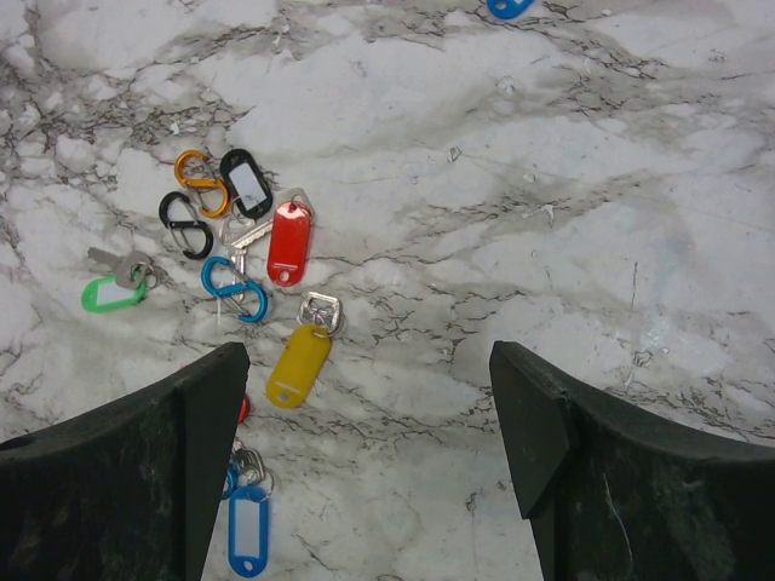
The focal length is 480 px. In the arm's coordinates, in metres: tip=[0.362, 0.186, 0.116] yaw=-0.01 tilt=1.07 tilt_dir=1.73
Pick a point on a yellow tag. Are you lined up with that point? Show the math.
Yellow tag: at (308, 347)
Where the gripper would land, going straight down: (430, 359)
Gap right in the image ≈ -0.064 m
Gap up in the image ≈ 0.006 m
Image right, in the arm's axes = (cos(yaw), sin(yaw)) = (cos(-0.01), sin(-0.01)) = (1.000, -0.010)
Image up, in the arm's axes = (-sin(yaw), cos(yaw)) = (0.010, 1.000)
Move = gap right · image right + gap up · image up = -0.064 · (1.000, -0.010) + 0.006 · (0.010, 1.000) = (-0.064, 0.007) m
Target = tip + move = (0.362, 0.186) + (-0.064, 0.007) = (0.298, 0.193) m
Length of the move = √((-0.064)² + 0.007²) = 0.064 m
Lined up (within 0.02 m)? 0.064 ≥ 0.02, so no
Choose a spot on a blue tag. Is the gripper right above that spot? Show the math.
Blue tag: at (248, 513)
Where the gripper would land, going straight down: (430, 359)
Gap right in the image ≈ -0.101 m
Gap up in the image ≈ -0.082 m
Image right, in the arm's axes = (cos(yaw), sin(yaw)) = (cos(-0.01), sin(-0.01)) = (1.000, -0.010)
Image up, in the arm's axes = (-sin(yaw), cos(yaw)) = (0.010, 1.000)
Move = gap right · image right + gap up · image up = -0.101 · (1.000, -0.010) + (-0.082) · (0.010, 1.000) = (-0.102, -0.081) m
Target = tip + move = (0.362, 0.186) + (-0.102, -0.081) = (0.260, 0.105) m
Length of the move = √((-0.102)² + (-0.081)²) = 0.130 m
Lined up (within 0.02 m)? 0.130 ≥ 0.02, so no
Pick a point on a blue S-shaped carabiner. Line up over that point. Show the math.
Blue S-shaped carabiner: at (246, 283)
Where the gripper would land, going straight down: (430, 359)
Gap right in the image ≈ -0.102 m
Gap up in the image ≈ 0.043 m
Image right, in the arm's axes = (cos(yaw), sin(yaw)) = (cos(-0.01), sin(-0.01)) = (1.000, -0.010)
Image up, in the arm's axes = (-sin(yaw), cos(yaw)) = (0.010, 1.000)
Move = gap right · image right + gap up · image up = -0.102 · (1.000, -0.010) + 0.043 · (0.010, 1.000) = (-0.102, 0.044) m
Target = tip + move = (0.362, 0.186) + (-0.102, 0.044) = (0.260, 0.230) m
Length of the move = √((-0.102)² + 0.044²) = 0.111 m
Lined up already (within 0.02 m)? 0.111 ≥ 0.02, so no
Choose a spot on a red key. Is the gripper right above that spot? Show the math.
Red key: at (288, 245)
Where the gripper would land, going straight down: (430, 359)
Gap right in the image ≈ -0.078 m
Gap up in the image ≈ 0.064 m
Image right, in the arm's axes = (cos(yaw), sin(yaw)) = (cos(-0.01), sin(-0.01)) = (1.000, -0.010)
Image up, in the arm's axes = (-sin(yaw), cos(yaw)) = (0.010, 1.000)
Move = gap right · image right + gap up · image up = -0.078 · (1.000, -0.010) + 0.064 · (0.010, 1.000) = (-0.077, 0.065) m
Target = tip + move = (0.362, 0.186) + (-0.077, 0.065) = (0.285, 0.251) m
Length of the move = √((-0.077)² + 0.065²) = 0.101 m
Lined up (within 0.02 m)? 0.101 ≥ 0.02, so no
